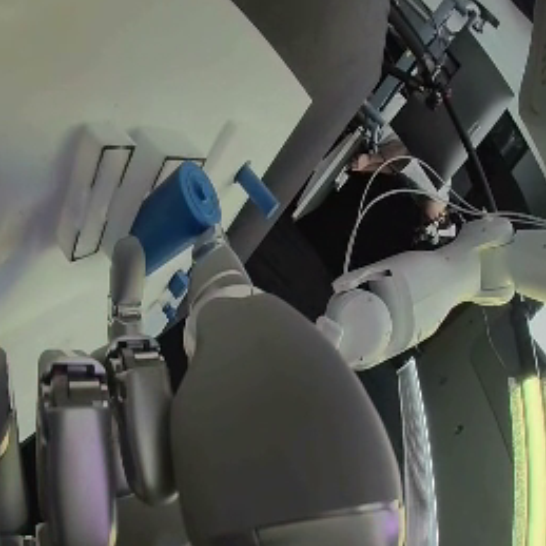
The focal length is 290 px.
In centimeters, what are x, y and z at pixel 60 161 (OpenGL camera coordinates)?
(-7.8, 3.8, -8.6)

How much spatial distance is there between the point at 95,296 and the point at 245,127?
151mm

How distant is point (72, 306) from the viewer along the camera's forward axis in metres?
0.156

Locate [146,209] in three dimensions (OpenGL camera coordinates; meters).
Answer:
(-0.060, 0.026, -0.128)

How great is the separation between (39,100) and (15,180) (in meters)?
0.026

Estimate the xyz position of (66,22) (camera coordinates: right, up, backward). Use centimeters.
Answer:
(-5.4, 6.3, -5.8)

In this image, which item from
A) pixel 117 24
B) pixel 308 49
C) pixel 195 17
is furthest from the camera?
pixel 308 49

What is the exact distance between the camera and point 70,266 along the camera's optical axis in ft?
0.426

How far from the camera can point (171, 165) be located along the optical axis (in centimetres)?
12.5

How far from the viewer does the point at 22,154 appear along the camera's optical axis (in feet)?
0.225

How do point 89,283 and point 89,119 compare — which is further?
point 89,283

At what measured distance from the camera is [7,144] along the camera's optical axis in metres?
0.061

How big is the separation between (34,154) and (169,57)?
64 millimetres

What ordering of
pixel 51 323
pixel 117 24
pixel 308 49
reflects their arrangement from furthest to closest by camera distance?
pixel 308 49 → pixel 51 323 → pixel 117 24

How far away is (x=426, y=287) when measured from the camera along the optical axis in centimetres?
38.5

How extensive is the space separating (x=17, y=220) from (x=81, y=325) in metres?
0.124

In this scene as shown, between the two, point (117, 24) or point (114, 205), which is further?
point (114, 205)

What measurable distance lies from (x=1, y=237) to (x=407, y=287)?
415 mm

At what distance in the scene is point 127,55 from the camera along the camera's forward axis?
86 millimetres

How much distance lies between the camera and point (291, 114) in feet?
0.924

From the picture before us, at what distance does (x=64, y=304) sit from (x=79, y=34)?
13.5 cm

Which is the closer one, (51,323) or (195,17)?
(195,17)

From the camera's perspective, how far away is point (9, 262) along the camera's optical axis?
0.283 feet
